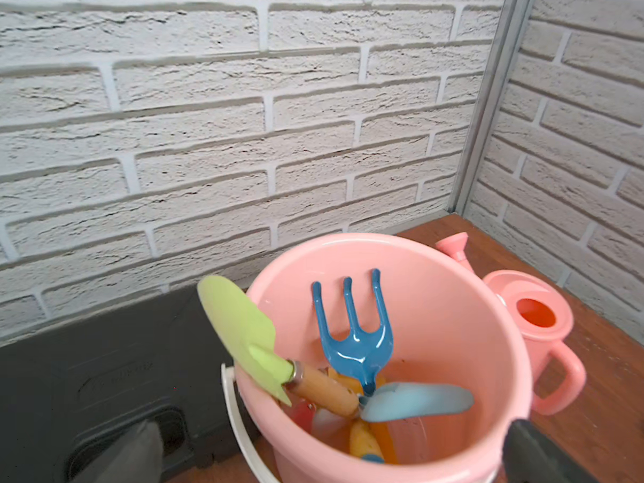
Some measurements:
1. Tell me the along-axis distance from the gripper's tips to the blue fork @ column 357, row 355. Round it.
The blue fork @ column 357, row 355 is 20 cm ahead.
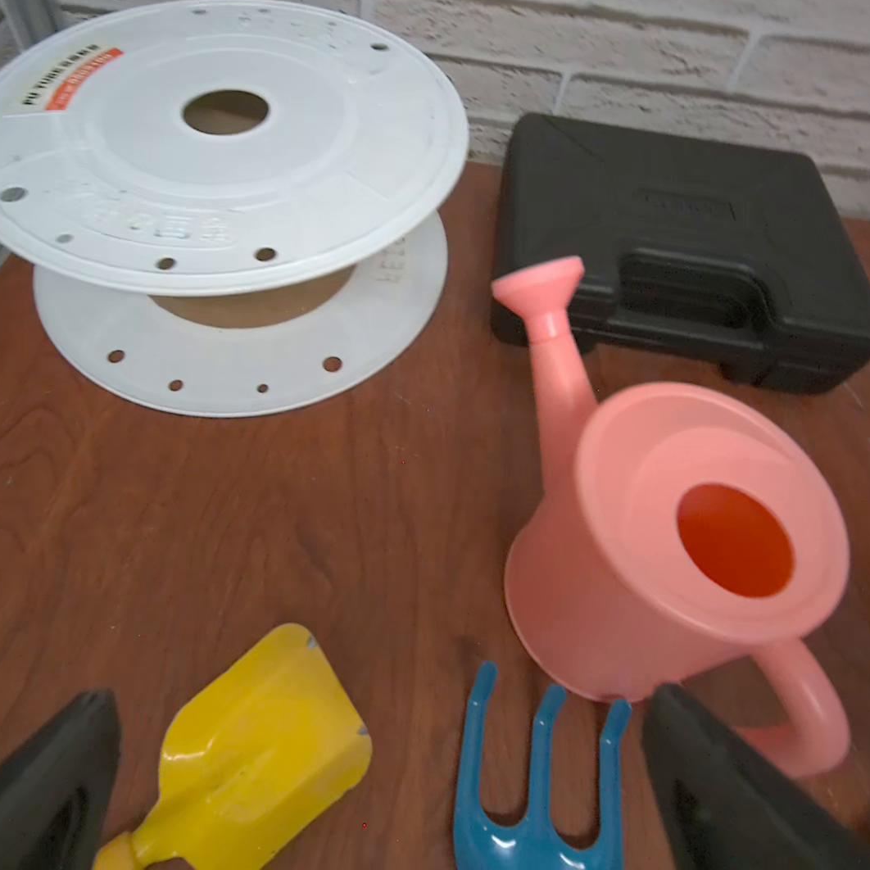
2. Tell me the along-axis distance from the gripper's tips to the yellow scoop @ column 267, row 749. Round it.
The yellow scoop @ column 267, row 749 is 9 cm ahead.
